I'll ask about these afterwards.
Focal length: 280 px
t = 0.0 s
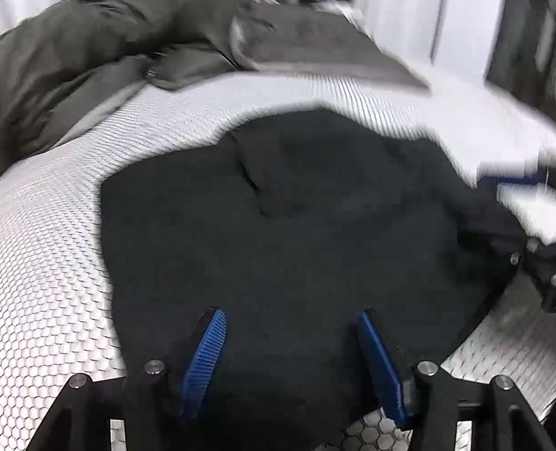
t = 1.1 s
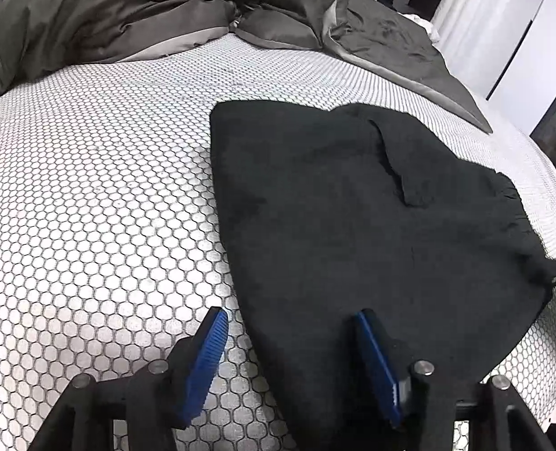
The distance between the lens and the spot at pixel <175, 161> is 0.189 meters.
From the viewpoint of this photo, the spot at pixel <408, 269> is 0.148 meters away.
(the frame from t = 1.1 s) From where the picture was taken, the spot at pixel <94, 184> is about 0.160 meters away.
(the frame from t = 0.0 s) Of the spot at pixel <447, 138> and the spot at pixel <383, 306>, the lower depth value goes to the spot at pixel <383, 306>.
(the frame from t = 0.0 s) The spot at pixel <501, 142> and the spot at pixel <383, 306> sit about 0.444 meters from each other.
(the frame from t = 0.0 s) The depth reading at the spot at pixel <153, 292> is 0.143 meters.
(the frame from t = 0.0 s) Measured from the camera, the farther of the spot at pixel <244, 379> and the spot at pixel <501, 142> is the spot at pixel <501, 142>.
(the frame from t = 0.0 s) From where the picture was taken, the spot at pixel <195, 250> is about 0.165 meters away.
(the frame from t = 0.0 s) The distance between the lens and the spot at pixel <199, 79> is 0.534 meters.
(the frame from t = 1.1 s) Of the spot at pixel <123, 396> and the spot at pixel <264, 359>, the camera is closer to the spot at pixel <123, 396>.
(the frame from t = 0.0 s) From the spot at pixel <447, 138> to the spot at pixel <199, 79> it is 0.501 meters.
